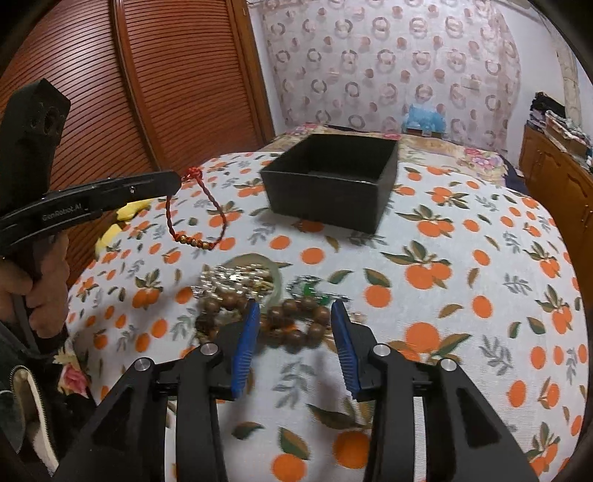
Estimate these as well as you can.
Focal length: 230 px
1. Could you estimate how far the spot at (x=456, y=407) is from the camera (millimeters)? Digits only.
44
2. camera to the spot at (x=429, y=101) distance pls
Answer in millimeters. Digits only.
1366
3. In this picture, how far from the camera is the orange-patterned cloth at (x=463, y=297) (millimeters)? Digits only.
147
